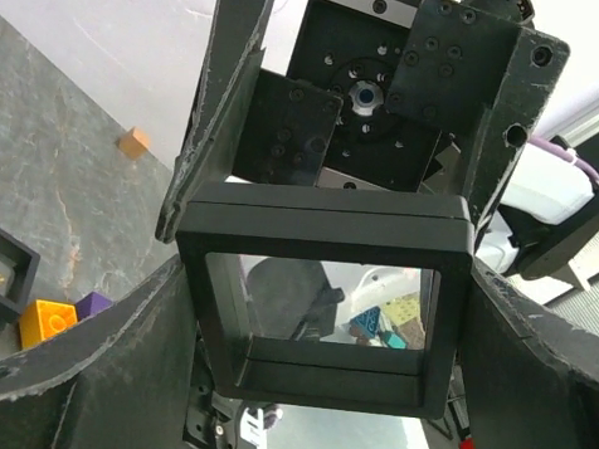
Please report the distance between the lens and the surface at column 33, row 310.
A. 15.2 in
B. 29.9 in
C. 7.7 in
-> A
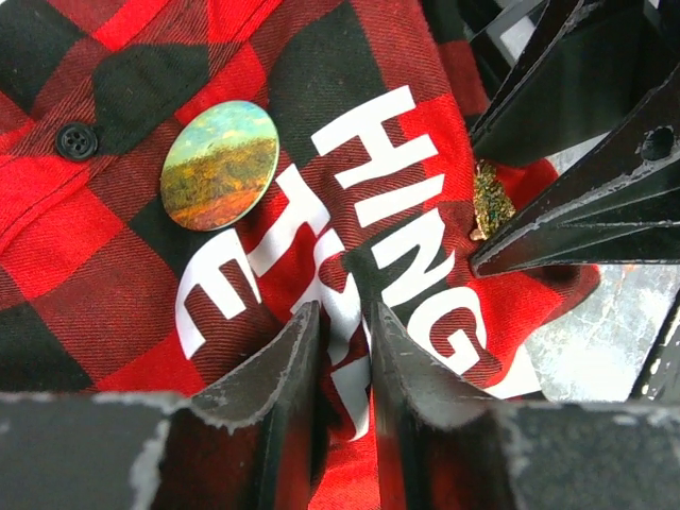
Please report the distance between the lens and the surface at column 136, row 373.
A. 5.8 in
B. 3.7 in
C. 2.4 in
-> A
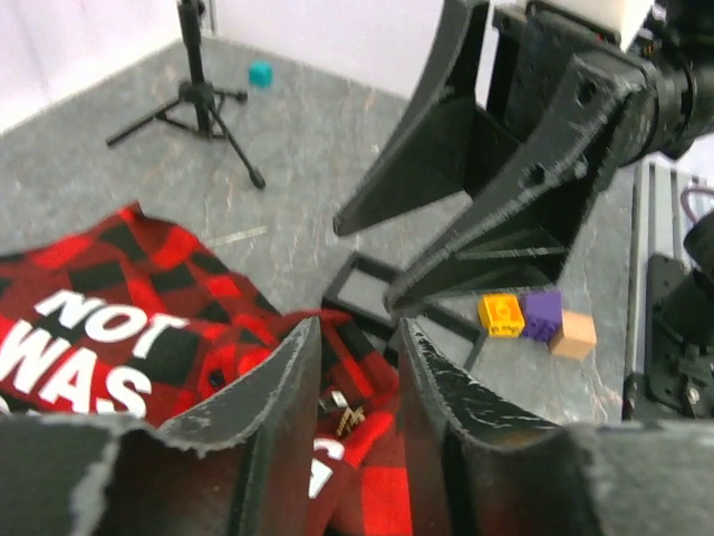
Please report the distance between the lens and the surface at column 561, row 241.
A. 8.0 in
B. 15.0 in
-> A
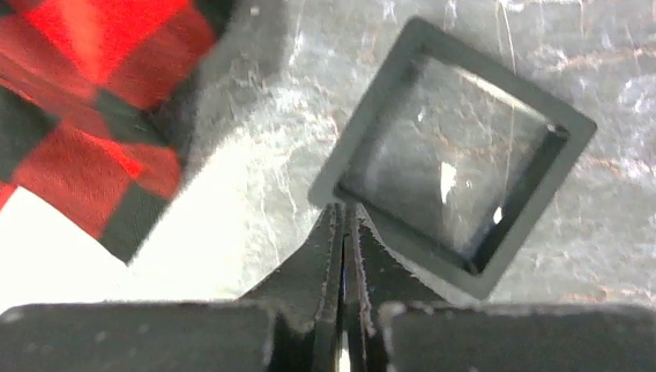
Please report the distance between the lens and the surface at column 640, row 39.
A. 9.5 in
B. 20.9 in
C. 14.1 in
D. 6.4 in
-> D
